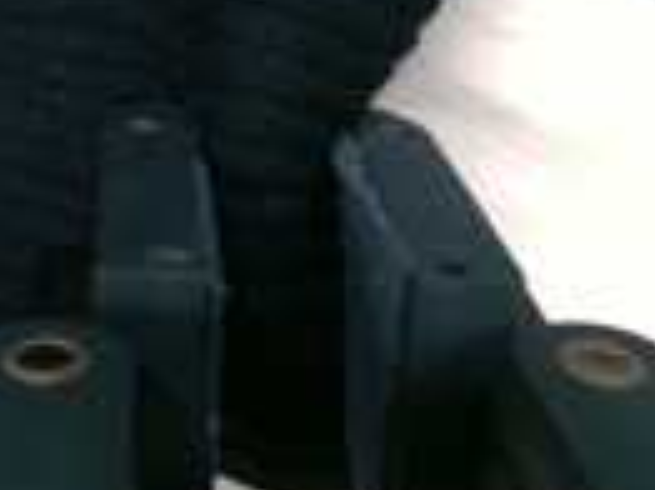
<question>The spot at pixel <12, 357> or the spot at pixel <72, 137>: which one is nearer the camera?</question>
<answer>the spot at pixel <12, 357></answer>
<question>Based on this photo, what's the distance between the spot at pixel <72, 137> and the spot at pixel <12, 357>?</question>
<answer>0.031 metres</answer>
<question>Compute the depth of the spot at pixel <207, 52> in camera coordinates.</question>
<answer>0.094 metres</answer>
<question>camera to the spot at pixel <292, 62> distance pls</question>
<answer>0.092 metres</answer>
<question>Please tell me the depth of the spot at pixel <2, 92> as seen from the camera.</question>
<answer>0.095 metres</answer>
